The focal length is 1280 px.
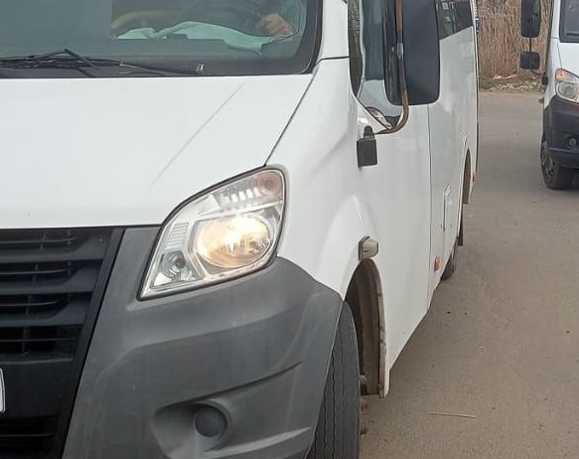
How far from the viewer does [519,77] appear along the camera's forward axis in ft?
89.9

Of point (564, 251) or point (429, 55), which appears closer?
point (429, 55)

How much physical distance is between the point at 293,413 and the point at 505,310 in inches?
155

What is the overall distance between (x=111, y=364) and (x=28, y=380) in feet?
0.74

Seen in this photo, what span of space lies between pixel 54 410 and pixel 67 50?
1.20 meters

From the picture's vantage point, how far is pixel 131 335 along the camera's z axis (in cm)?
340

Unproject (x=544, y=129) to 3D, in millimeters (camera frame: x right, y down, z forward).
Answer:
(2404, -934, 11907)

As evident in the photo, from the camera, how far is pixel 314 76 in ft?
12.8

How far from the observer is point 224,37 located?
4064 mm

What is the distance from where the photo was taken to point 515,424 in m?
5.32

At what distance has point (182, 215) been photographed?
3442 mm

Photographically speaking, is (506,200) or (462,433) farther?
(506,200)

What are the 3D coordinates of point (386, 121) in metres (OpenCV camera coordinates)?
(0.34, -0.38, 4.50)

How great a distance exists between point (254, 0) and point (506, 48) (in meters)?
24.8

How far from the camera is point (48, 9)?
420cm

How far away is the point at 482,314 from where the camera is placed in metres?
7.28

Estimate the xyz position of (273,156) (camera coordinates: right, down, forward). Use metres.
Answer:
(-0.04, -0.20, 3.58)

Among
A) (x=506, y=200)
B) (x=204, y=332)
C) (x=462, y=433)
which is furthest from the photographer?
(x=506, y=200)

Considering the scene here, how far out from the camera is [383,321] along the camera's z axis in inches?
176

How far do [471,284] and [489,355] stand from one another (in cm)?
164

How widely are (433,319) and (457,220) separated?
639mm

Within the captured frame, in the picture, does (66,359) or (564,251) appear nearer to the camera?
(66,359)

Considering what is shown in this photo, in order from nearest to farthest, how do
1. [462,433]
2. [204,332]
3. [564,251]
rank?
[204,332] < [462,433] < [564,251]
